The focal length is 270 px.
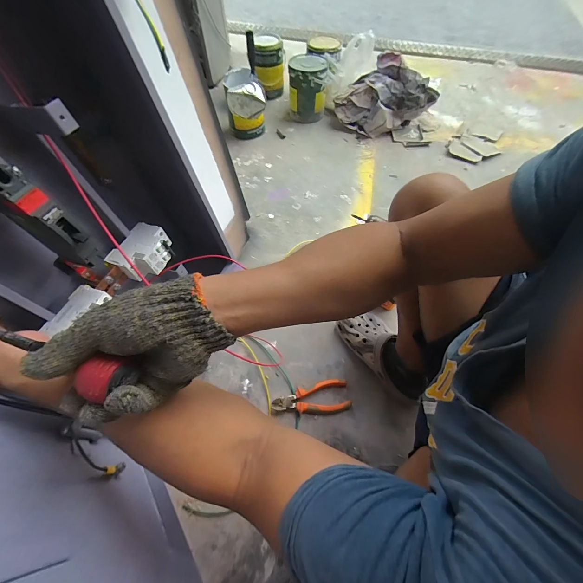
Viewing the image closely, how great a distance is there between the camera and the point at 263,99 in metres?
1.044

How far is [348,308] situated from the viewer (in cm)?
27.3

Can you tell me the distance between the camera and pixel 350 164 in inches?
44.00

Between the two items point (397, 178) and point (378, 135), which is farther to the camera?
point (378, 135)

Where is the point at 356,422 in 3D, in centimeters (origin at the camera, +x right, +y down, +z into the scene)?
(14.6, 29.4, 60.7)

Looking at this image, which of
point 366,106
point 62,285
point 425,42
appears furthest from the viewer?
point 425,42

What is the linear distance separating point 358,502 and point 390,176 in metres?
1.125

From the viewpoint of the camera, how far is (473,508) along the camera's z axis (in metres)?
0.157

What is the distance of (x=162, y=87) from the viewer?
0.512m

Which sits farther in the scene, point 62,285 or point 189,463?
point 62,285

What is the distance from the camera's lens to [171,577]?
305mm

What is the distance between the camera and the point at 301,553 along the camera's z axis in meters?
0.173

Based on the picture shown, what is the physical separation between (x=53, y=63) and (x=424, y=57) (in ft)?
7.526

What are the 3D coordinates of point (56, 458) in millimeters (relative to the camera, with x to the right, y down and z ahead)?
(-246, 175, 283)

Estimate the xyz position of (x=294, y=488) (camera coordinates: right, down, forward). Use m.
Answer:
(0.003, 0.149, 0.205)

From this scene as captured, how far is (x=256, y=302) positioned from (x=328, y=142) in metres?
1.180

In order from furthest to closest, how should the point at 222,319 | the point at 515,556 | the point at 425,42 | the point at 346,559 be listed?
the point at 425,42, the point at 222,319, the point at 346,559, the point at 515,556

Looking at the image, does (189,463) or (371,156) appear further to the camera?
(371,156)

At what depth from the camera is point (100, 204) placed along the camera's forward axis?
382mm

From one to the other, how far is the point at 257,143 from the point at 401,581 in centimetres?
132.8

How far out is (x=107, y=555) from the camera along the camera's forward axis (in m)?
0.258

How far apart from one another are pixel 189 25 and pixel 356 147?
3.114ft

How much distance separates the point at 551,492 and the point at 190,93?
0.727m
